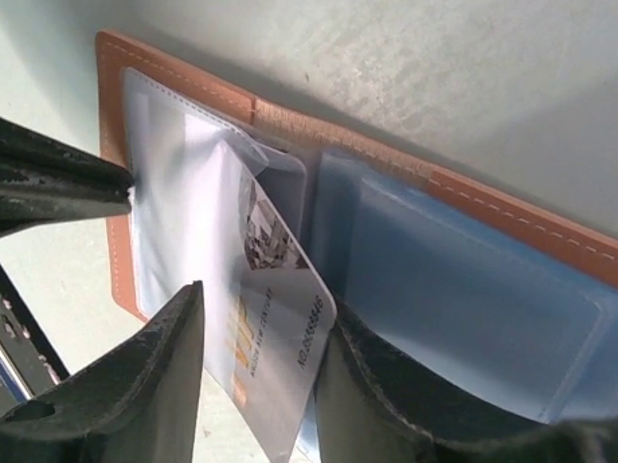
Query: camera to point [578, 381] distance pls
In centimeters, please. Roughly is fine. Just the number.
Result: 12
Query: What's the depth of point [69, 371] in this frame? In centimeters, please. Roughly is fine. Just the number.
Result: 28
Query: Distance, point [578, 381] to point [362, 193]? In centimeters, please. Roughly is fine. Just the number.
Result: 6
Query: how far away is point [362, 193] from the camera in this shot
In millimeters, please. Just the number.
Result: 133
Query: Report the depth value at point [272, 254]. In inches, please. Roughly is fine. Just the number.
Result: 5
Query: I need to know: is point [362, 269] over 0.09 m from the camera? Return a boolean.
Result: True
